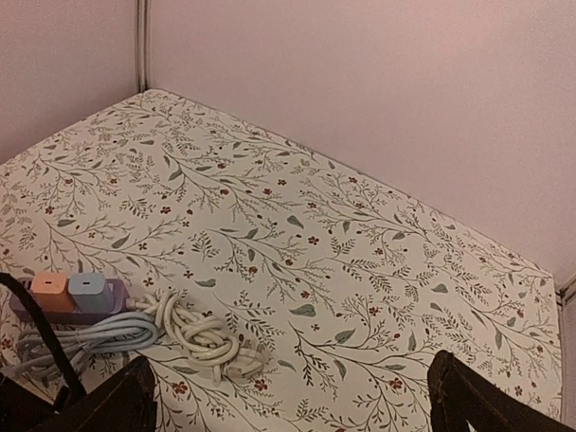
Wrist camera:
Prompt: Could you estimate how far the spot at (401,298) is from the camera?
A: 83.2 centimetres
B: 43.9 centimetres
C: 297.8 centimetres
D: 157.4 centimetres
Response: B

Prompt: The spot at (54,189) from the spot at (401,298), distance?
A: 17.9 centimetres
B: 9.7 centimetres
C: 60.4 centimetres
D: 32.9 centimetres
Response: C

Prompt: Taking 110 centimetres as the threshold, is the spot at (299,264) beyond it from the camera?
A: Yes
B: No
Response: B

Prompt: Is the camera more than 76 centimetres away from the spot at (363,415)?
A: Yes
B: No
Response: B

Prompt: Find out if the spot at (54,189) is farther than 90 centimetres from the camera
A: No
B: Yes
Response: A

